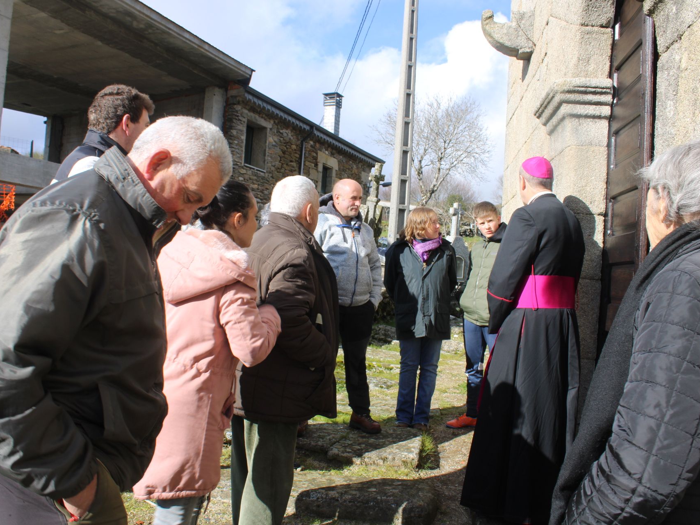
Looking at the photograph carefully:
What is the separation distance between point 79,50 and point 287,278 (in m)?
10.2

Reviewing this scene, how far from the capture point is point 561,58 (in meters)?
3.23

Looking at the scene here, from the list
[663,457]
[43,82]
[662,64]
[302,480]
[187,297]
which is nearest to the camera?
[663,457]

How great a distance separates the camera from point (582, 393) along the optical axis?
289cm

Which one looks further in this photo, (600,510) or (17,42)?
(17,42)

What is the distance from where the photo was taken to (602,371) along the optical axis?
157cm

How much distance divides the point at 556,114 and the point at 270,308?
7.27 ft

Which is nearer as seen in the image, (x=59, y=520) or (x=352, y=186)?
(x=59, y=520)

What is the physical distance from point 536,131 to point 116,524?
3.68 meters

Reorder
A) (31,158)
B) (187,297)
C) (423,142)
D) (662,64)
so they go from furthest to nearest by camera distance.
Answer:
(423,142) → (31,158) → (662,64) → (187,297)

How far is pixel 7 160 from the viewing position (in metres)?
8.21

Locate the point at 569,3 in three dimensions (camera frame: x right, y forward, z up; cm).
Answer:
(133, 320, 157)

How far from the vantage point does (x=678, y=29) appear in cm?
224

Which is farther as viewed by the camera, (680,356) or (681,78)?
(681,78)

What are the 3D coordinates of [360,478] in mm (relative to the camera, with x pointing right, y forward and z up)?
(60, 3070, -1248)

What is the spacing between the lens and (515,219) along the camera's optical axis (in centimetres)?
274

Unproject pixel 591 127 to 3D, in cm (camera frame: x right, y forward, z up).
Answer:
(142, 310, 79)

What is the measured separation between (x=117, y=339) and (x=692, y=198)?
4.96ft

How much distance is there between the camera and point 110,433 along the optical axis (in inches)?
48.7

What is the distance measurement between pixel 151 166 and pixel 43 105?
15.4 metres

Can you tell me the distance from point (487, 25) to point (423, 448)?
10.6ft

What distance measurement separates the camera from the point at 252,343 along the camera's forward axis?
197cm

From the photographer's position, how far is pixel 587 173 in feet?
10.1
